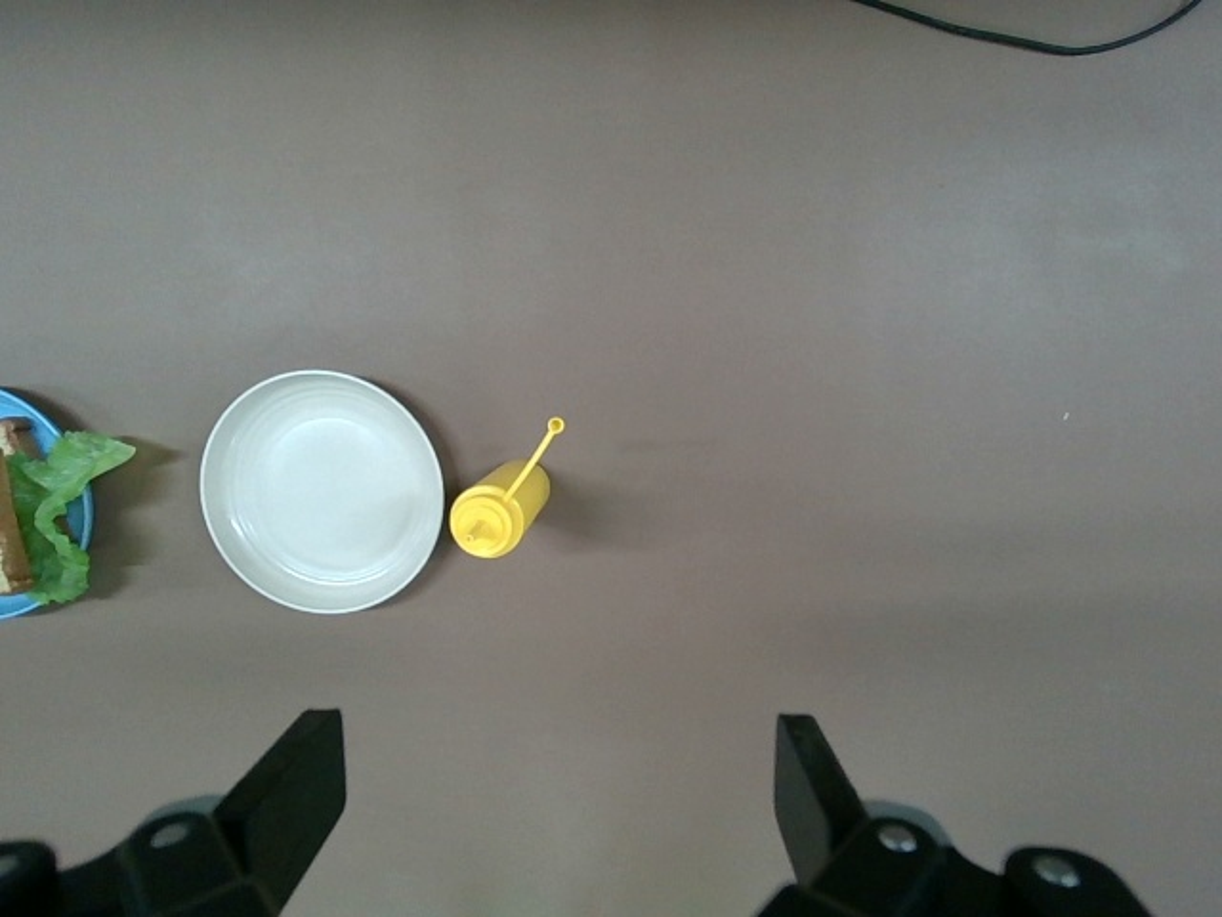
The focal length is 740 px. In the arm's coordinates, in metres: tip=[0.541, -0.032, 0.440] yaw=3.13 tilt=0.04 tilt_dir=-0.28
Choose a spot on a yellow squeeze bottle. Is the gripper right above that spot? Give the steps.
Yellow squeeze bottle: pixel (493, 511)
Where the gripper would land: (619, 478)
Offset right in the image ≈ -0.074 m
Offset up in the image ≈ -0.001 m
Image right, in the arm's axes = (cos(yaw), sin(yaw)) = (cos(3.13), sin(3.13)) = (-1.000, 0.012)
Image up, in the arm's axes = (-sin(yaw), cos(yaw)) = (-0.012, -1.000)
Move = offset right * image right + offset up * image up = -0.074 * (-1.000, 0.012) + (-0.001) * (-0.012, -1.000) = (0.074, 0.000) m
Goal = tip + move = (0.541, -0.032) + (0.074, 0.000) = (0.615, -0.032) m
Distance to move = sqrt(0.074^2 + 0.000^2) = 0.074 m
Lined up (within 0.02 m)? 0.074 >= 0.02, so no
